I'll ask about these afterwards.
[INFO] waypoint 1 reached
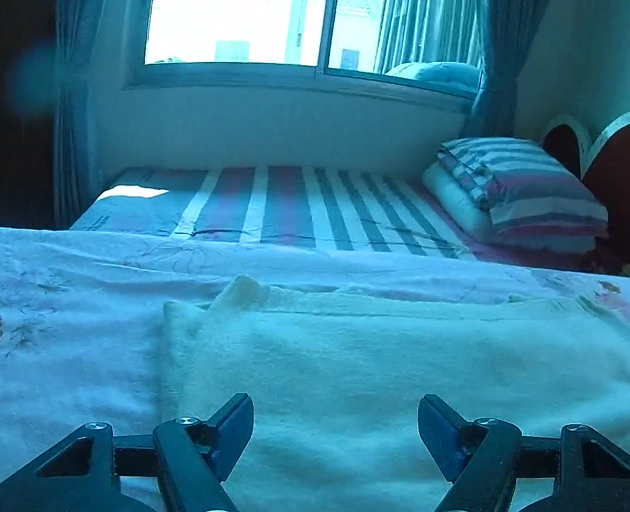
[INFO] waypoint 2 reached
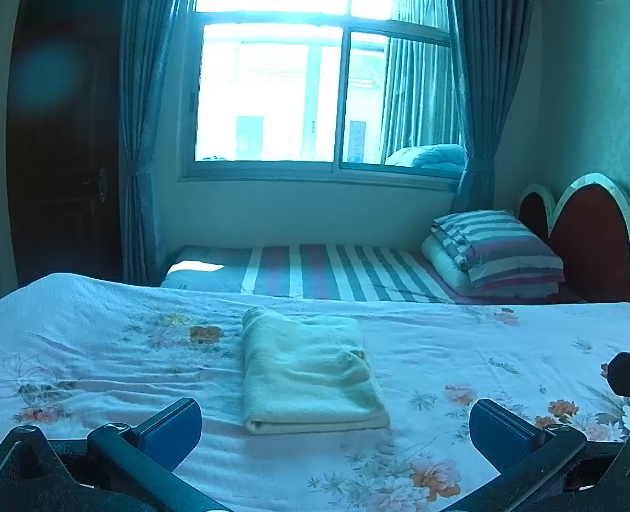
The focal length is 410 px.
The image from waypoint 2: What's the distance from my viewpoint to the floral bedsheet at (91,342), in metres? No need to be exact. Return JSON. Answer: {"value_m": 0.62}
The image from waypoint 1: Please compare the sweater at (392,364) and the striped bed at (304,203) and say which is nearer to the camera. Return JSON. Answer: {"value": "sweater"}
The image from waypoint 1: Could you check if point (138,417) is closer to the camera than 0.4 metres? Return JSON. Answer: {"value": true}
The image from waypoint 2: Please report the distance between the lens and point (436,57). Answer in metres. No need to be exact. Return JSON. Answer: {"value_m": 2.21}
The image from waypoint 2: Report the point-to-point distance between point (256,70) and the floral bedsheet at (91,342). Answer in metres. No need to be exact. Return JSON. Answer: {"value_m": 1.95}
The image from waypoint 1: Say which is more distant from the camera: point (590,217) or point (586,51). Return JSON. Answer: {"value": "point (586,51)"}
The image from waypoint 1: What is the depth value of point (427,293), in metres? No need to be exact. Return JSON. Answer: {"value_m": 0.34}
